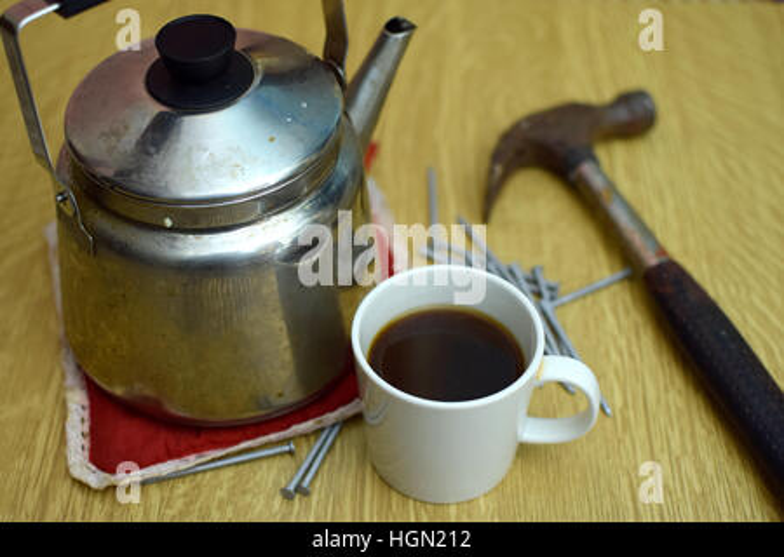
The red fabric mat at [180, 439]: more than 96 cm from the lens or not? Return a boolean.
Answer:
False
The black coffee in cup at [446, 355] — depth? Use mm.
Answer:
About 632 mm from the camera.
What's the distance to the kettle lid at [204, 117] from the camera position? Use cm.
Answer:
Maybe 57.9 cm.
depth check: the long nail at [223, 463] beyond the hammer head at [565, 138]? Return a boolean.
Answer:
False
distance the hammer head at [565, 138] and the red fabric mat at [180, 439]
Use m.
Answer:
0.291 m or so.
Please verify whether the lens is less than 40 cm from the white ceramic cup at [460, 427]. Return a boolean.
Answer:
False
